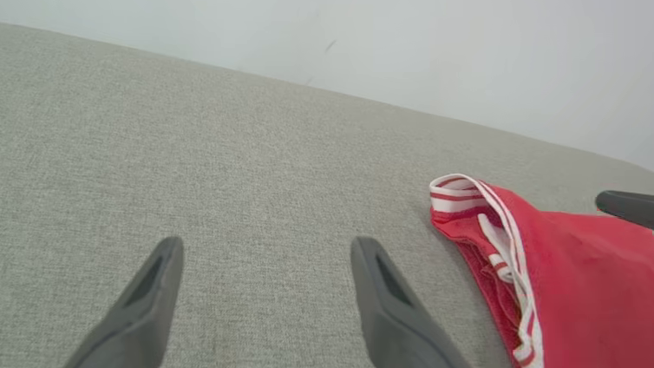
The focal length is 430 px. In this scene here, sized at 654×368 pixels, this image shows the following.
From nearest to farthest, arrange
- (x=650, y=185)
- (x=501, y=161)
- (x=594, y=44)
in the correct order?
(x=501, y=161), (x=650, y=185), (x=594, y=44)

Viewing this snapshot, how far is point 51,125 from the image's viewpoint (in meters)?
0.250

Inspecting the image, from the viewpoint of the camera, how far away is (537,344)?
0.223 meters

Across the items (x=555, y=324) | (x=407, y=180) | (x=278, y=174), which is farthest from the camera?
(x=407, y=180)

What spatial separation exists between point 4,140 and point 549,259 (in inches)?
12.95

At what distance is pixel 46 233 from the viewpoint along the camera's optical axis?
18.8cm

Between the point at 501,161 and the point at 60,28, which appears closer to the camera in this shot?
the point at 501,161

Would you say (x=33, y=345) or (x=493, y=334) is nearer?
(x=33, y=345)

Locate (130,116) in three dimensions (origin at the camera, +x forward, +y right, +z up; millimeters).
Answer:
(284, -139, 48)

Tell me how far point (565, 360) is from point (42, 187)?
28.8cm

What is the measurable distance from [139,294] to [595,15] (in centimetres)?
81.0

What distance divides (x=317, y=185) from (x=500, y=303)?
0.131 metres

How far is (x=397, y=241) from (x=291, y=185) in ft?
0.254

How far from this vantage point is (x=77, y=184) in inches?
8.59

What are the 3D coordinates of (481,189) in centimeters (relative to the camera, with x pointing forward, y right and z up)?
(28.0, 9.5, -0.4)

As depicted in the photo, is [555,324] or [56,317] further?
[555,324]

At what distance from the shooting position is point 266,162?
293mm

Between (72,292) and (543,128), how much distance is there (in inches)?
32.47

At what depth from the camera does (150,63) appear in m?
0.378

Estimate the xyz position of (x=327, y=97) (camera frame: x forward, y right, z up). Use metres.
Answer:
(0.446, -0.001, 0.089)

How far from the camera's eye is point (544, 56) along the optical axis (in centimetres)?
72.4

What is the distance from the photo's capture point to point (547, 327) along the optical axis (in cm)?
23.3

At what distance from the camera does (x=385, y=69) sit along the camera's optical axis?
67.3cm
